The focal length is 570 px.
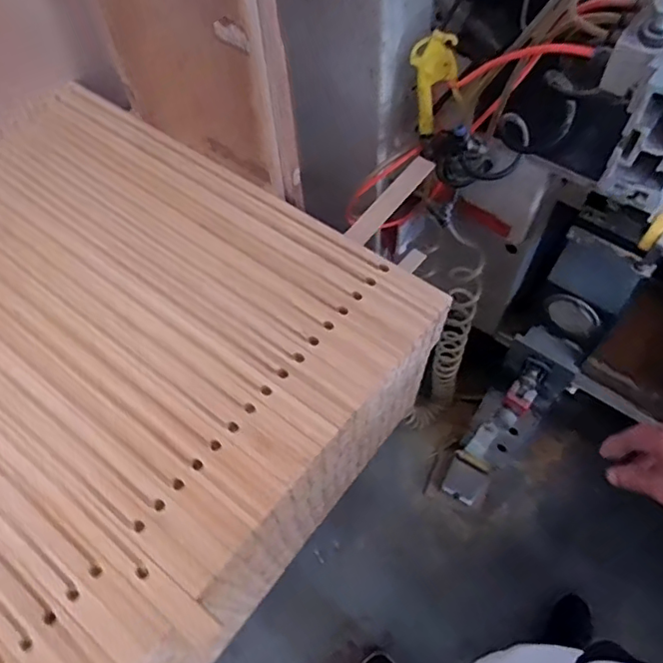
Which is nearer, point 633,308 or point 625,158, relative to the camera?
point 625,158

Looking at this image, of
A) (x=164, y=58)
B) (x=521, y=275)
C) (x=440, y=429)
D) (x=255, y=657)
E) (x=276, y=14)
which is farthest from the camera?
(x=440, y=429)

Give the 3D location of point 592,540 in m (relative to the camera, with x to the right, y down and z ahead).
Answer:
(0.626, 0.501, 1.357)

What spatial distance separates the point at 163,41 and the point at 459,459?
1.178 m

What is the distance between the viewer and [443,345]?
1.230 m

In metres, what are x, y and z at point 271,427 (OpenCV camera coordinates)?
(-0.059, 0.095, 0.556)

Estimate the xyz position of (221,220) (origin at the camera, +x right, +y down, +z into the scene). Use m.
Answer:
(-0.135, -0.137, 0.695)

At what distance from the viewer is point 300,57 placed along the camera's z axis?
0.833 metres

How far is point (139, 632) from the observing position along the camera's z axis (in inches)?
18.33

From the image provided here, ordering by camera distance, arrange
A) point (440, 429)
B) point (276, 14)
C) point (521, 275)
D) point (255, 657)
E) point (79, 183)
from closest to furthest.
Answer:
point (276, 14), point (79, 183), point (521, 275), point (255, 657), point (440, 429)

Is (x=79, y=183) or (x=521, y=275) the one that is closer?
(x=79, y=183)

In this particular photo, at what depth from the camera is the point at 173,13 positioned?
1.933 feet

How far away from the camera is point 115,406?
0.576 m

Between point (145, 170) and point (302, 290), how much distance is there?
295 mm

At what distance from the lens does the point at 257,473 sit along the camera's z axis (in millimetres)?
531

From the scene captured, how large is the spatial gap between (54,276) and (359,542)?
1.083 meters

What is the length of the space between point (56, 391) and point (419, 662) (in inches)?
44.35

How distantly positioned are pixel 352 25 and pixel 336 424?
53.7cm

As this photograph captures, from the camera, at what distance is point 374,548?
145.9cm

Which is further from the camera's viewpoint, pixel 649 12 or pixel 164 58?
pixel 164 58

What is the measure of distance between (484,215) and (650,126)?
1.632 ft

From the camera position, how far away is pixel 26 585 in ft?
1.609

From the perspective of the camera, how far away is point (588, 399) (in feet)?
4.268
